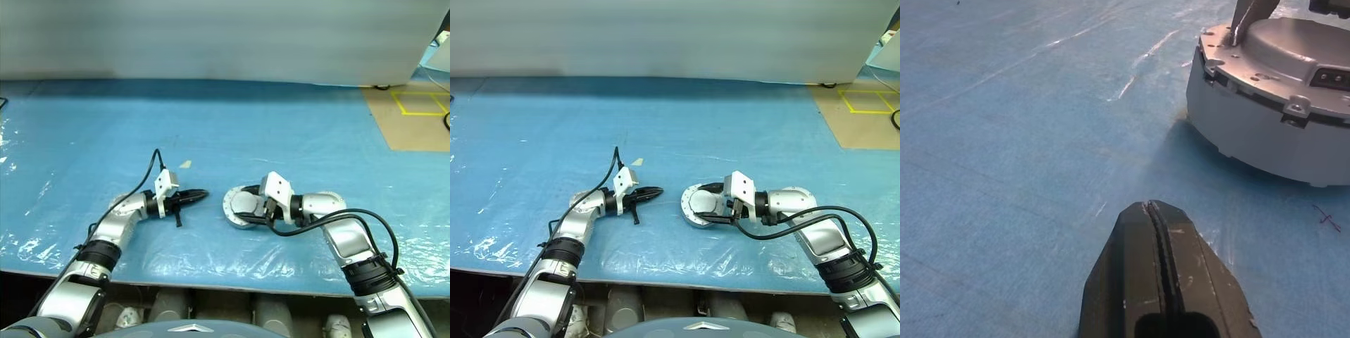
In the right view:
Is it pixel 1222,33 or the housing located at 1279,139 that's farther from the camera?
Pixel 1222,33
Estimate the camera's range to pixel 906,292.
3.5 in
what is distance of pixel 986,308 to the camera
3.5 in
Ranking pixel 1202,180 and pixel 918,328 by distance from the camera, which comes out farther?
Pixel 1202,180
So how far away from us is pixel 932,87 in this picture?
7.0 in
